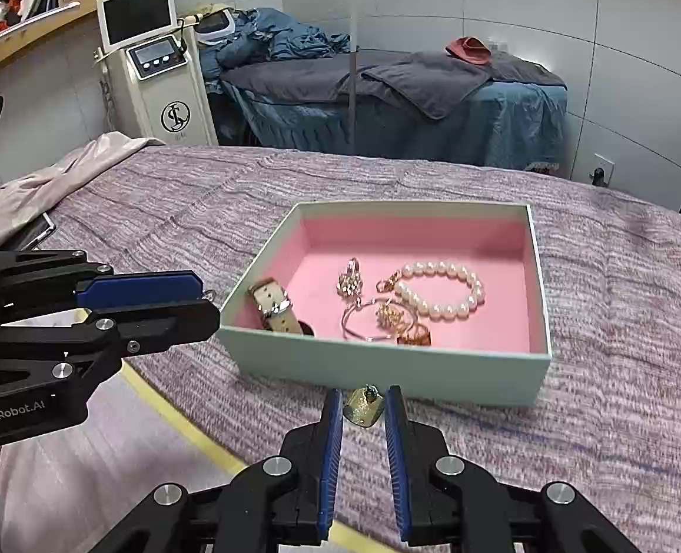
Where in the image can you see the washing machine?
No washing machine in view
Can you tell how far the spot at pixel (252, 18) is from the camera? [centimetres]
153.3 cm
distance from camera to the spot at pixel (337, 140)? [centimetres]
108.6 cm
